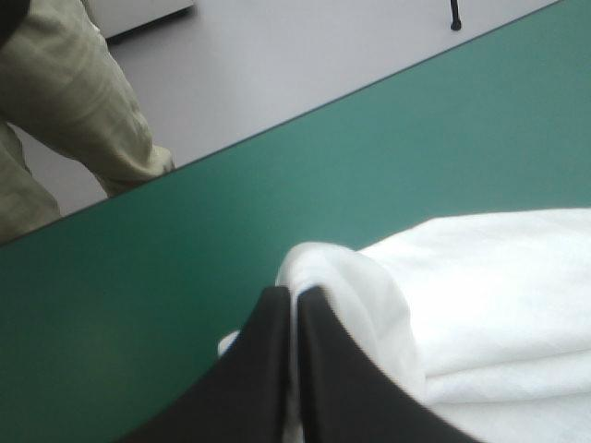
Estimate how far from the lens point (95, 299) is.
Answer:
Approximately 30.5 cm
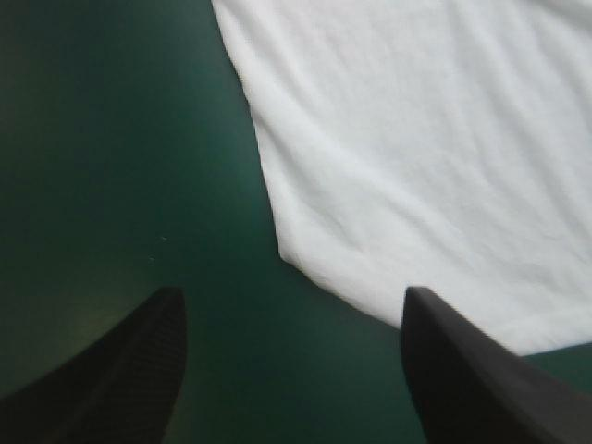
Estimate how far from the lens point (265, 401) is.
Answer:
Approximately 25.2 cm
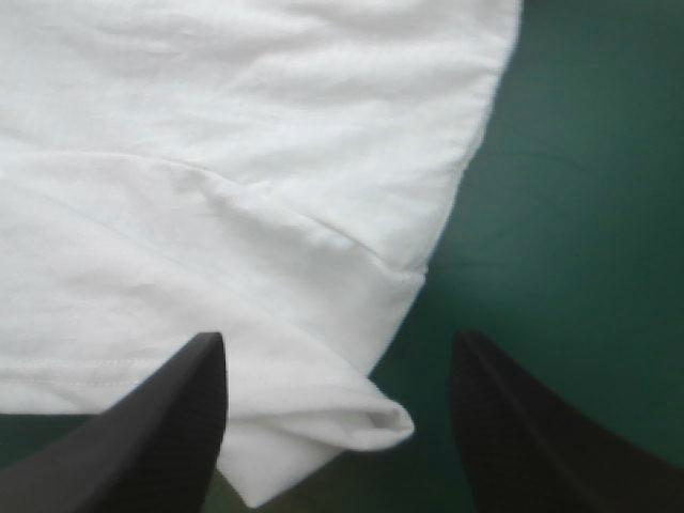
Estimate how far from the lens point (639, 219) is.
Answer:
Approximately 18.0 cm
